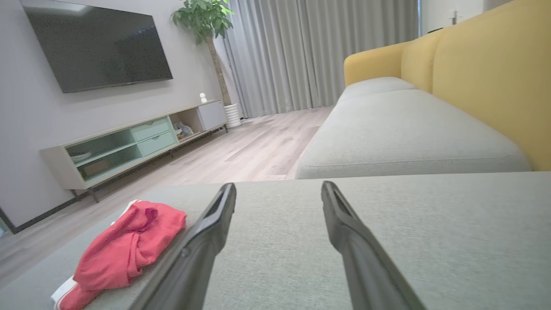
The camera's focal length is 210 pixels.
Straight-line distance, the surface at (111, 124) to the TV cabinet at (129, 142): 33.2 cm.
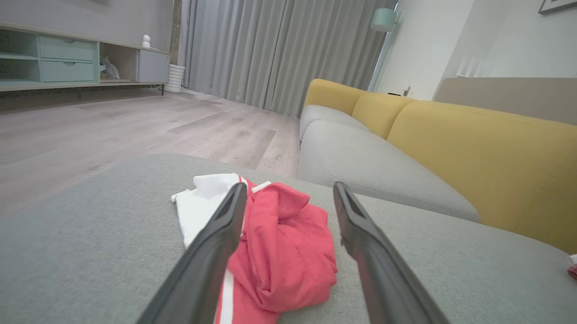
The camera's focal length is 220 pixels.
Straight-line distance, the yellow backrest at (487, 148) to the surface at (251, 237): 98.6 cm.
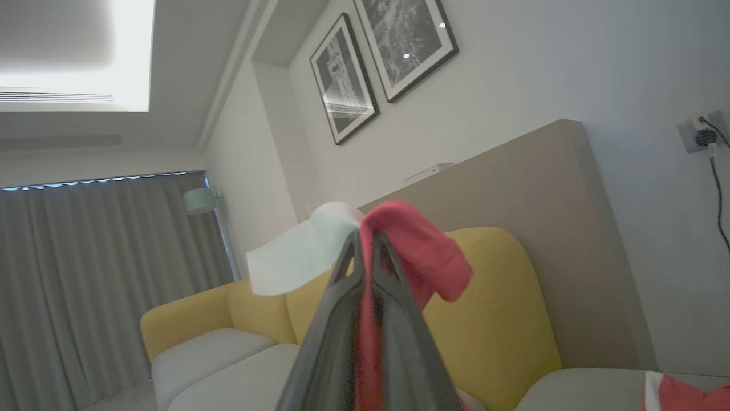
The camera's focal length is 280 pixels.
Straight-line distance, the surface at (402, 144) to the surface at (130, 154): 304.1 cm.
